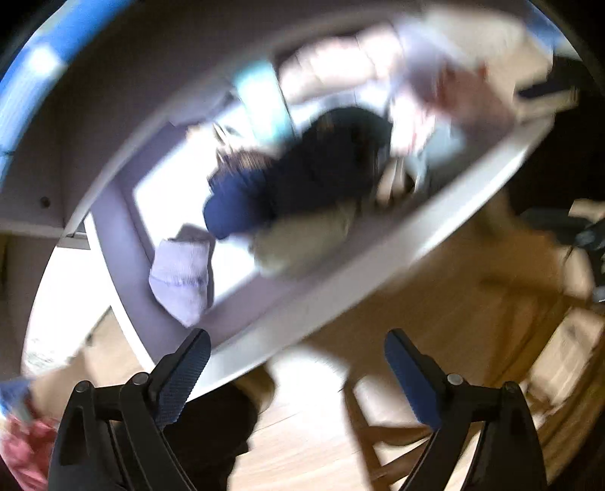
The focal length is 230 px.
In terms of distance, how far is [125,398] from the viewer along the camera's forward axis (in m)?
0.05

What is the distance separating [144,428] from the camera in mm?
38

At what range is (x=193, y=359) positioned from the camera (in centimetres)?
8.7

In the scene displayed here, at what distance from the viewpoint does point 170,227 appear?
0.26m

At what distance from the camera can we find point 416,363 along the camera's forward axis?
0.227 ft

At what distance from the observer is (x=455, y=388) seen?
0.167 ft

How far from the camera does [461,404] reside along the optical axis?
0.145 ft

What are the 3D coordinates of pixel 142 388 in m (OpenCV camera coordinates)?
(-0.052, 0.043, 0.056)

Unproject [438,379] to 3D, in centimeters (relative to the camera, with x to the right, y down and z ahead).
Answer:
(4.5, 3.9, 5.8)

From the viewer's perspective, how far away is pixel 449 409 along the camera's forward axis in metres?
0.04

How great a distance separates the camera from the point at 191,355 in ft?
0.28

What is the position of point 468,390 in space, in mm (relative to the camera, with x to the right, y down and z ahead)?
(52, 40, 48)
